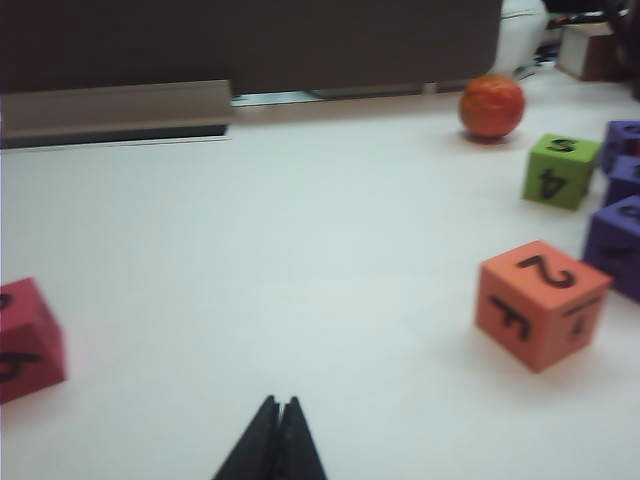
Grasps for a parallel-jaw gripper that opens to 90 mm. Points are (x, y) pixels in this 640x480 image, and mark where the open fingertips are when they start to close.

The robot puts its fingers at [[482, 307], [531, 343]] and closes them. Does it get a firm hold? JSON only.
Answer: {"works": false, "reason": "too_narrow"}

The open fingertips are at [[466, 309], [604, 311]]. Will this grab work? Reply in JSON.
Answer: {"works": true}

